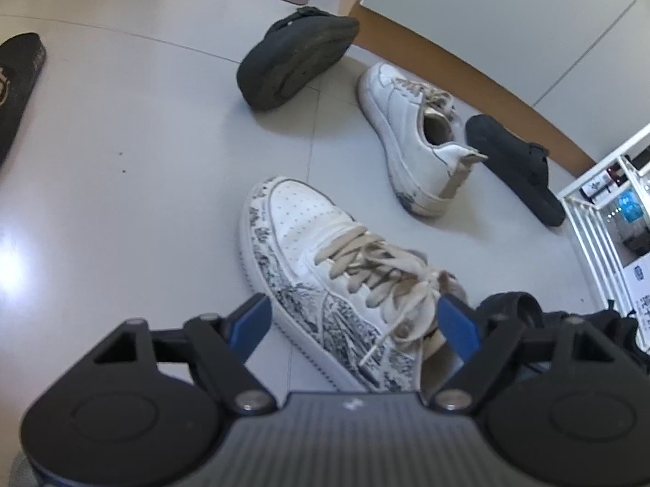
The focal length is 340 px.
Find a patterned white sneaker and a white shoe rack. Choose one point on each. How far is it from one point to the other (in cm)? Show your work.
Patterned white sneaker: pixel (355, 300), depth ≈ 23.8 cm
White shoe rack: pixel (600, 250), depth ≈ 66.4 cm
Offset across the image ≈ 61.0 cm
Depth offset = 66.4 - 23.8 = 42.6 cm
Total distance = √(offset across the image² + depth offset²) = √(61.0² + 42.6²) = 74.4 cm
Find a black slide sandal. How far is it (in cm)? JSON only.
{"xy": [309, 41], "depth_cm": 35.8}
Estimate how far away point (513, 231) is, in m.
0.549
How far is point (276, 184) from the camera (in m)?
0.302
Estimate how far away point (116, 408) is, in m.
0.046
